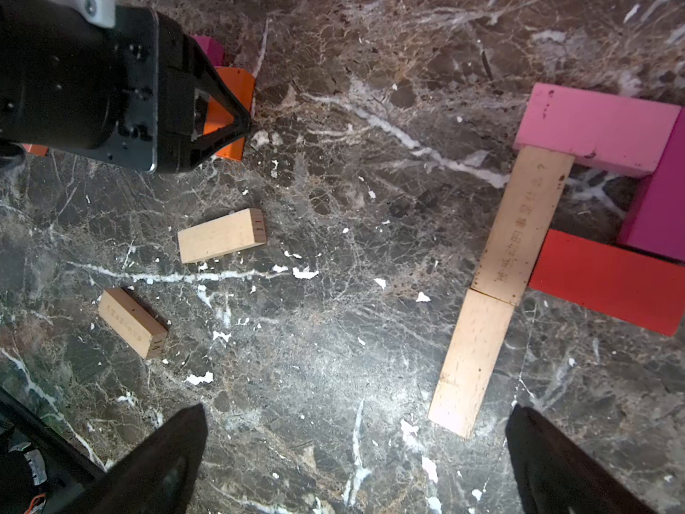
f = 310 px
The gap from the gripper tips to the orange block near (236, 77) is around 23.0 cm.
Distance from the claw tips to the red block near (638, 288) is estimated at 14.2 cm.
Measured along the approach axis, the fingertips are short of the pink block near (613, 131) by 9.0 cm.
Centering the claw on the pink block near (613, 131) means moving it 12.1 cm to the right and 6.8 cm up.
The horizontal offset in the image from the tool tip to the magenta block near (212, 43) is 11.1 cm to the left.
In the gripper frame, the magenta block near (212, 43)'s up/down displacement from the approach line is 11.1 cm up.
